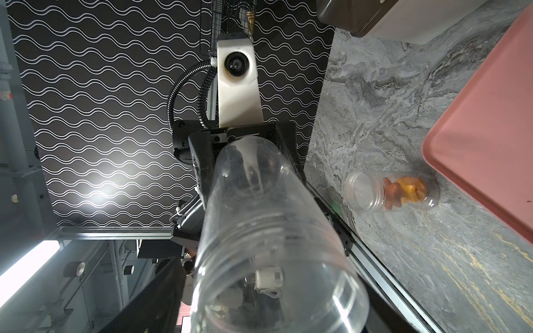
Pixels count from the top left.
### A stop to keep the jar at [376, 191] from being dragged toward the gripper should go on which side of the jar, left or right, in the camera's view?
left

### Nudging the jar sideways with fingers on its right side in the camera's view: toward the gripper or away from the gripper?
toward the gripper

